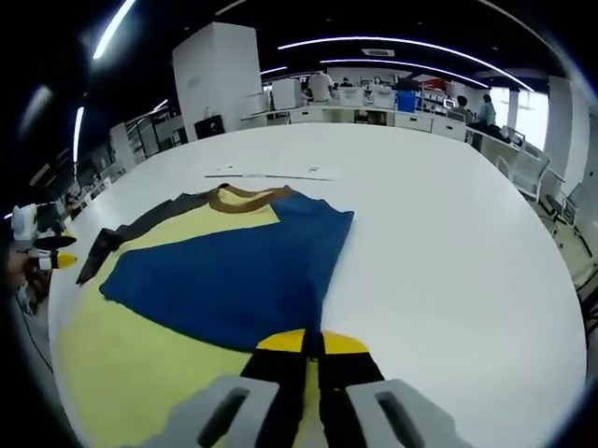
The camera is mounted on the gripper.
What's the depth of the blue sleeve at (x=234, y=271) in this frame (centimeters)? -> Depth: 16.2 cm.
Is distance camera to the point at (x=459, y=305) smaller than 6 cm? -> no
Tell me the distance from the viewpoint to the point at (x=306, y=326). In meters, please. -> It's roughly 0.119 m from the lens.
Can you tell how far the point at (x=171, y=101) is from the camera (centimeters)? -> About 208.9 cm from the camera.
